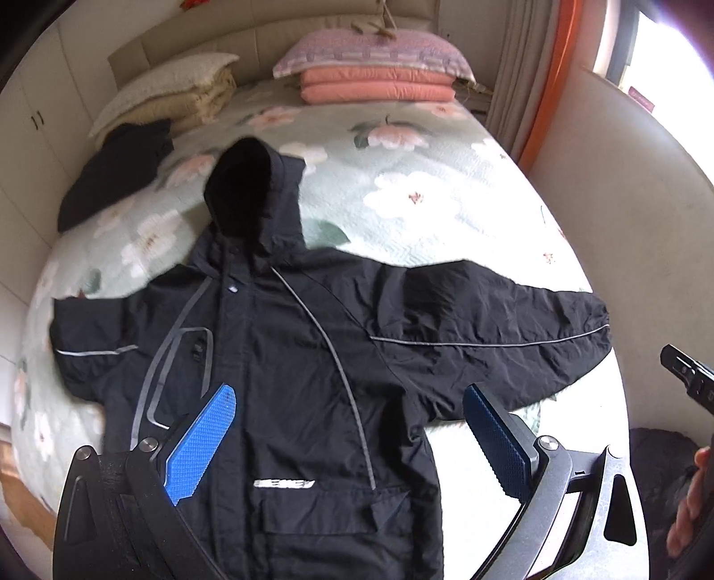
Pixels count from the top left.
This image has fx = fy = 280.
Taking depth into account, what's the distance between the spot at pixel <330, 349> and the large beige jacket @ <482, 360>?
I can't see the large beige jacket here.
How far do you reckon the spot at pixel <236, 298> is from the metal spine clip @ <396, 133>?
I don't see any metal spine clip in this image.
